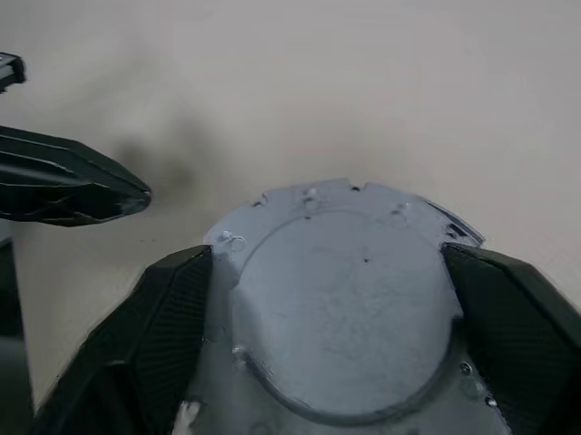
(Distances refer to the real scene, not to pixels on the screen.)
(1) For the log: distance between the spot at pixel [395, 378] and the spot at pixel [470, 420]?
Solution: I get 1.7 cm.
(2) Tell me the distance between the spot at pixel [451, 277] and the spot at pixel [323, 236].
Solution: I get 3.4 cm.
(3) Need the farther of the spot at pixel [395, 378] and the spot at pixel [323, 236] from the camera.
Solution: The spot at pixel [323, 236], by depth.
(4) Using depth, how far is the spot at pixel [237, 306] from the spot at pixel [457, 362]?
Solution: I get 5.2 cm.
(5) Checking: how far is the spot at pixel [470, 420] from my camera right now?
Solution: Looks like 7.4 cm.
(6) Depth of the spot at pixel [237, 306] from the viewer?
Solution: It's roughly 9.0 cm from the lens.
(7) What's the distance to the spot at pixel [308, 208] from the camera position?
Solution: Somewhere near 10.6 cm.
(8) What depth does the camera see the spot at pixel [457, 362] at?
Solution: Looks like 7.9 cm.
